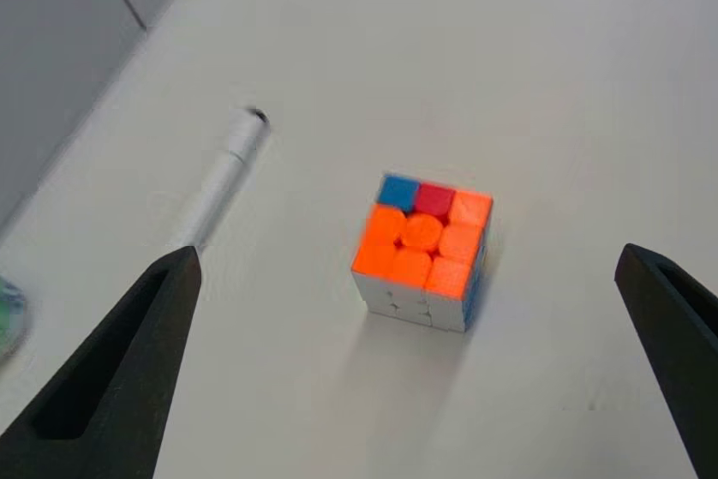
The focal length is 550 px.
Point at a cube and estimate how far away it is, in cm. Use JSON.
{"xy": [417, 266], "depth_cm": 25.8}
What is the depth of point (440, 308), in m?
0.270
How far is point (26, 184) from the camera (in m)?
0.381
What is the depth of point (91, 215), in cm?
37.2
